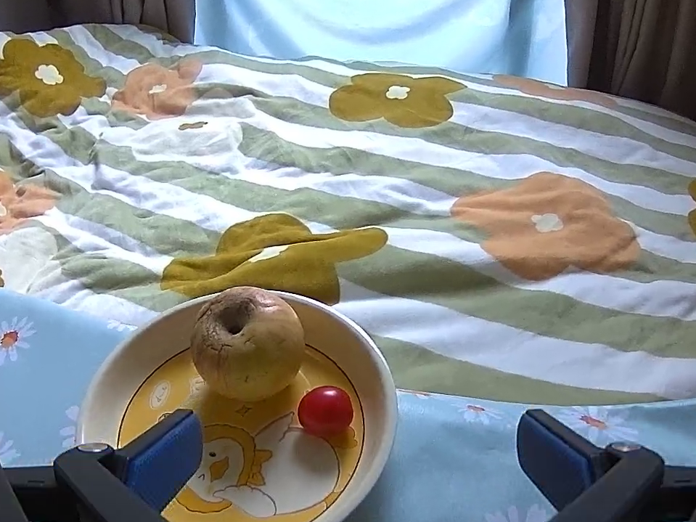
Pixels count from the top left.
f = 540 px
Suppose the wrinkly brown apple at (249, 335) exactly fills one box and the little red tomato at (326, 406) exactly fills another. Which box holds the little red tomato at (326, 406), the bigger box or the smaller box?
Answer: The smaller box.
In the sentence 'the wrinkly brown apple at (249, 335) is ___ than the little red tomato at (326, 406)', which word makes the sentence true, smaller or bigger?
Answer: Bigger.
